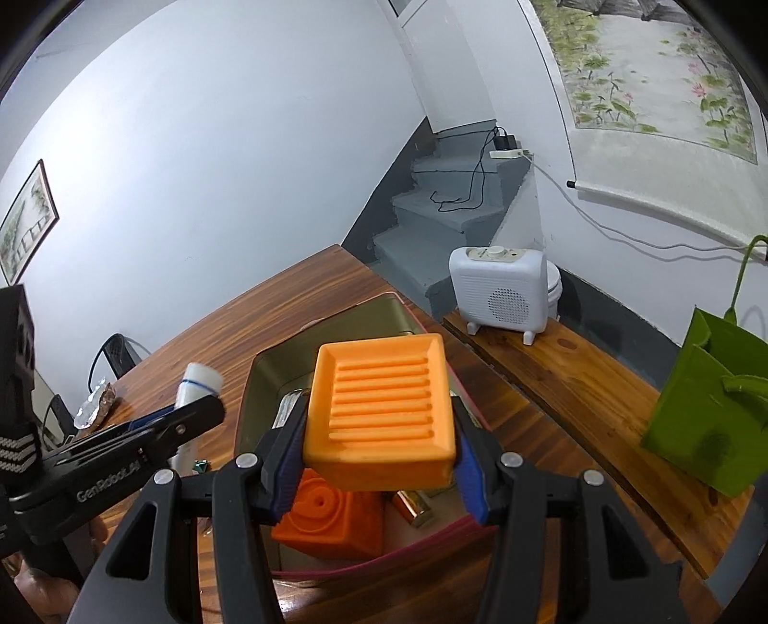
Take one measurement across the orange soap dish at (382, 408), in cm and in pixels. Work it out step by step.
Actual size ≈ 5.2 cm
Opposite edges: (306, 420), (453, 409)
Size in pixels = √((453 − 306)² + (420 − 409)²) = 147 px
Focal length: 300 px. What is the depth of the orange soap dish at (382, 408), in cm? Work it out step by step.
Depth = focal length × actual size / size in pixels = 300 × 5.2 / 147 = 10.6 cm
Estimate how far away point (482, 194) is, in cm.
113.6
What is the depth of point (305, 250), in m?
1.857
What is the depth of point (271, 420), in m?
0.283
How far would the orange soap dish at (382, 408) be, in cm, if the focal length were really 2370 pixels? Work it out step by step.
Depth = focal length × actual size / size in pixels = 2370 × 5.2 / 147 = 83.8 cm
